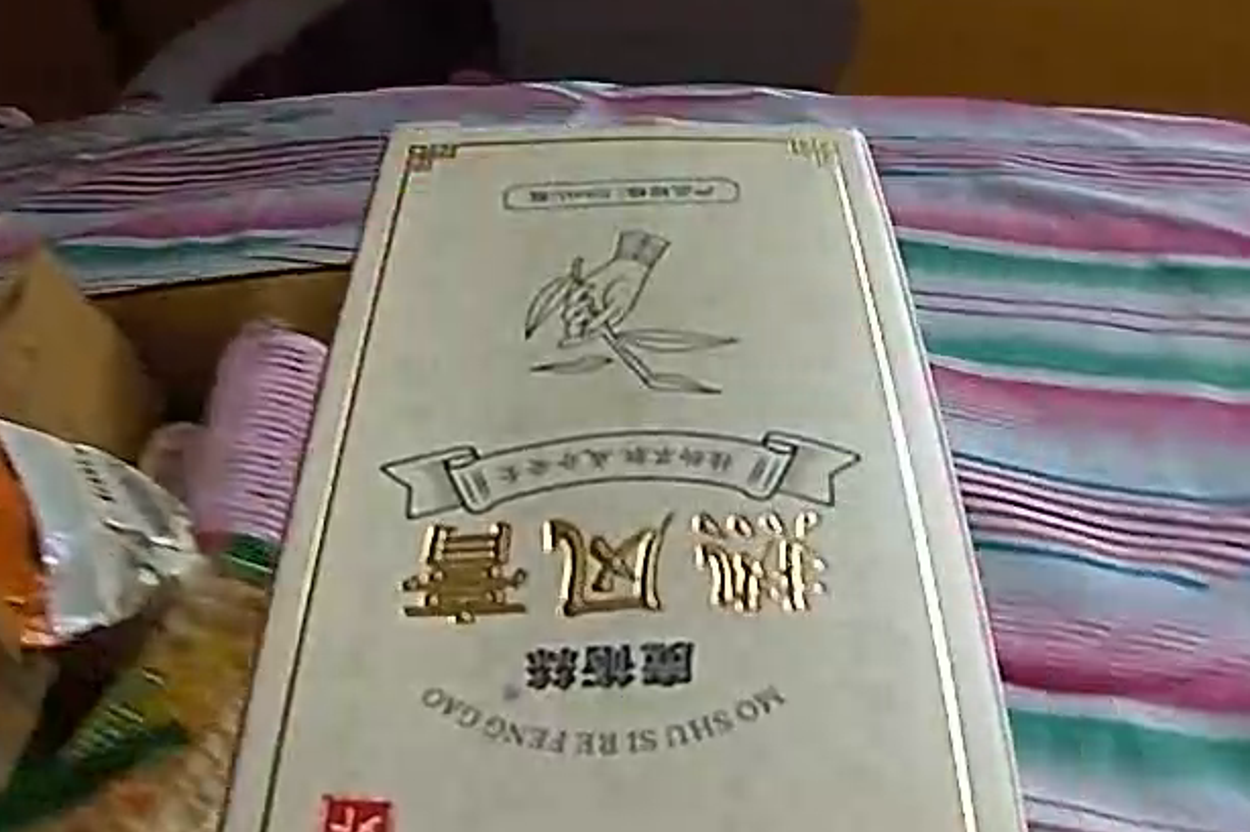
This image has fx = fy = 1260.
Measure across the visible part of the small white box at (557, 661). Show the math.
True span ≈ 4.9 cm
Edge pixels: (258, 666), (991, 656)
Apparent span = √((991 − 258)² + (666 − 656)²) = 733 px
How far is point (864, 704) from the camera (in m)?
0.079
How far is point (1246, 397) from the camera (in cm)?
31.9
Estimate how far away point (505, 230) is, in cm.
11.0
